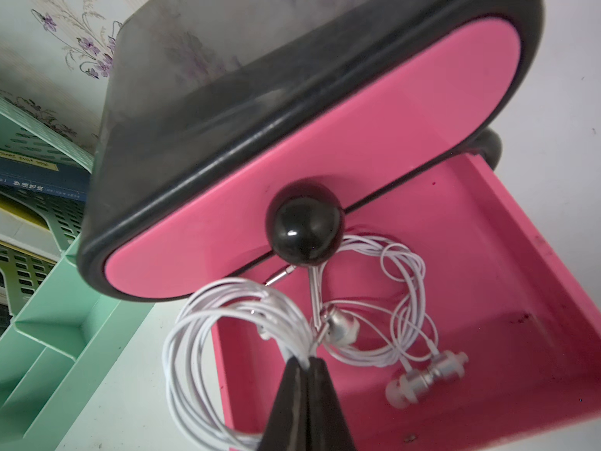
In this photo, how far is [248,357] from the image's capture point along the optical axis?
0.533ft

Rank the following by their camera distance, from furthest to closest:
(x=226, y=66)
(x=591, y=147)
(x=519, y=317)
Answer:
(x=591, y=147)
(x=519, y=317)
(x=226, y=66)

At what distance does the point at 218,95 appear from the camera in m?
0.098

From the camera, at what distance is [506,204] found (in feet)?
0.398

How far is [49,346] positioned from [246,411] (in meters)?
0.276

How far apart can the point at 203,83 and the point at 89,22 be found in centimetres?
37.8

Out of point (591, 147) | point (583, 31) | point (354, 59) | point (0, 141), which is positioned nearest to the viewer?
point (354, 59)

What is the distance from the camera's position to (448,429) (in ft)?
0.365

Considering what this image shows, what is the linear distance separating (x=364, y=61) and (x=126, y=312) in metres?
0.350

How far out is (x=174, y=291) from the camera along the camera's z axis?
0.132m

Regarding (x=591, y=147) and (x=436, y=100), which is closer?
(x=436, y=100)

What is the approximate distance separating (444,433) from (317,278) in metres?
0.090

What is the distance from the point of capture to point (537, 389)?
0.379 ft

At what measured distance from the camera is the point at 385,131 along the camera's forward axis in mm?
94

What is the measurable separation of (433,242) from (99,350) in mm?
364

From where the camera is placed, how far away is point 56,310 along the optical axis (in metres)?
0.299

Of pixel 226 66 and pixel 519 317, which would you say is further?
pixel 519 317

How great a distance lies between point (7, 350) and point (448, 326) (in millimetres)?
421

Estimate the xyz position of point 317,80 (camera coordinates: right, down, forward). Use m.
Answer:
(0.005, -0.041, 0.079)

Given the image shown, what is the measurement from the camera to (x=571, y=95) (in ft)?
0.742

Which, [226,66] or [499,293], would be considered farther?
[499,293]

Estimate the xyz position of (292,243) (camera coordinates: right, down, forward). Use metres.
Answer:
(-0.003, 0.006, 0.092)

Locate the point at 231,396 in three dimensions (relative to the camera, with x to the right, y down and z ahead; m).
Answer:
(-0.037, 0.086, 0.141)
